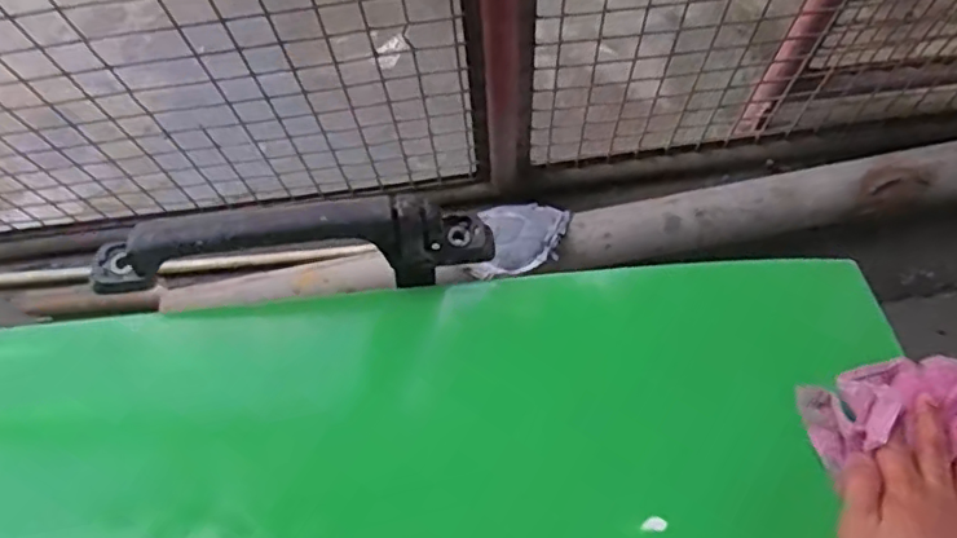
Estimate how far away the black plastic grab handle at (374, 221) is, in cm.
52.2
